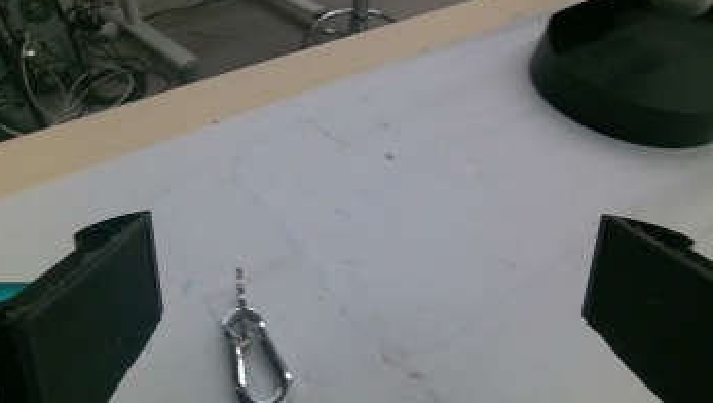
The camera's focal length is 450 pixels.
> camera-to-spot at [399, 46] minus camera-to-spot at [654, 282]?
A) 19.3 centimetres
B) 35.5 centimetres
B
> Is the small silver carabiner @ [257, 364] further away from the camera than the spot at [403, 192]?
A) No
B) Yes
A
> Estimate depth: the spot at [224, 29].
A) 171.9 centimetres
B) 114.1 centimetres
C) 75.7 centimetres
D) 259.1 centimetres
A
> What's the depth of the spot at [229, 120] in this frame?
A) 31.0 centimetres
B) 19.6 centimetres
A
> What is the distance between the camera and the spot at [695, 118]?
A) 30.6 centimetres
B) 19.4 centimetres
A
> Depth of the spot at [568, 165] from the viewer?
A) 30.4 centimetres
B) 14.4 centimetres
A
